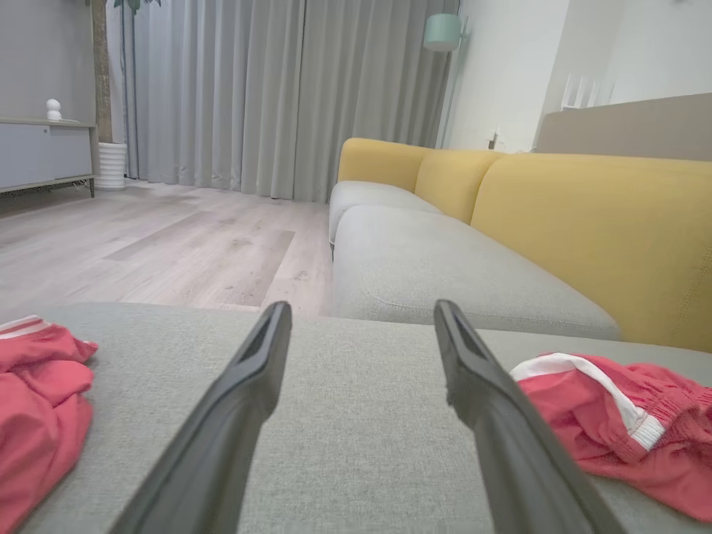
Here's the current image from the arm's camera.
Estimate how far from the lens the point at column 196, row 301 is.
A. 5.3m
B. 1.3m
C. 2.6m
B
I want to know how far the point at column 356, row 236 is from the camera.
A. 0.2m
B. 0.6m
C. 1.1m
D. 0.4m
C
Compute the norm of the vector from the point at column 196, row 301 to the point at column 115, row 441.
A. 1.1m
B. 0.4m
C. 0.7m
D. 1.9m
A
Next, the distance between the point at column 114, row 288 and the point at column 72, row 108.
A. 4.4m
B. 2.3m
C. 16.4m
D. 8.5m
B
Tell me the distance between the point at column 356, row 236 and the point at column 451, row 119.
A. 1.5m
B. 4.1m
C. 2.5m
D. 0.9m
C
